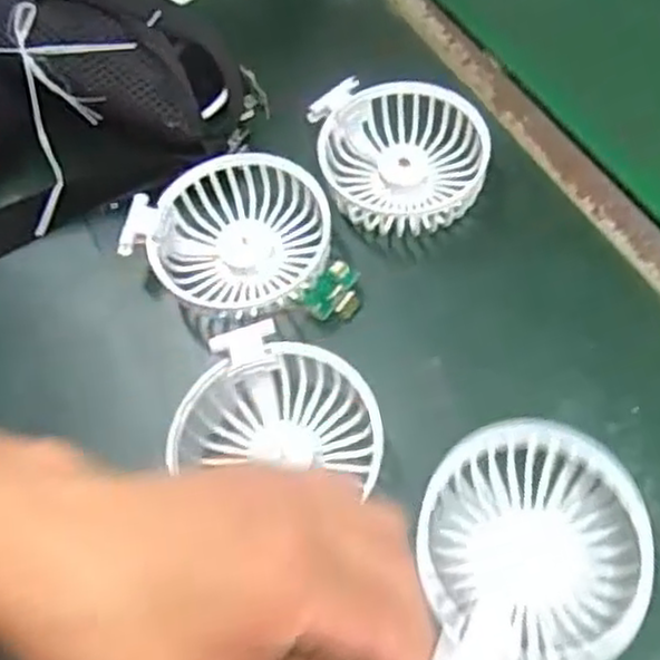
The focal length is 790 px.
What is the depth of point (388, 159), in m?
0.41
